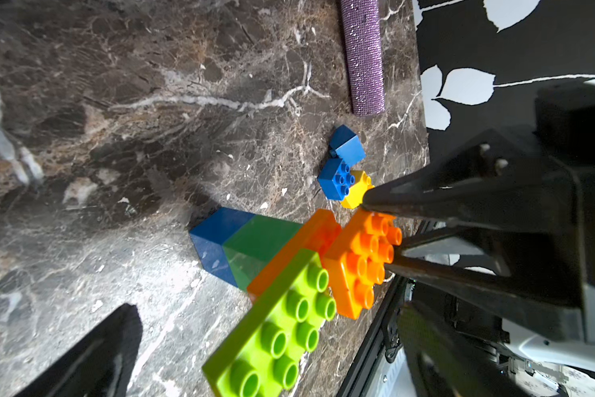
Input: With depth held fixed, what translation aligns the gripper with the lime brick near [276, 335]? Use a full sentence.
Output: Depth aside, aligning with the lime brick near [276, 335] needs a move of 0.004 meters right and 0.012 meters down.
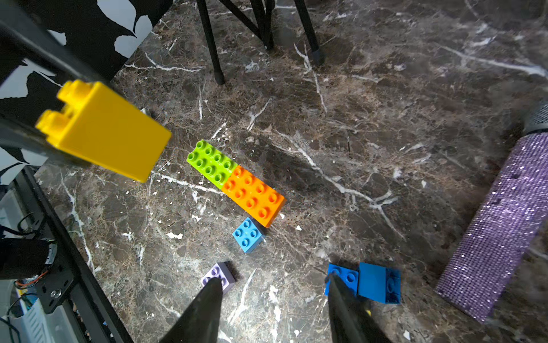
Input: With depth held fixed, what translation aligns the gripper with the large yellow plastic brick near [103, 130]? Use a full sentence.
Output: Depth aside, aligning with the large yellow plastic brick near [103, 130] needs a move of 0.080 meters left and 0.065 meters up.
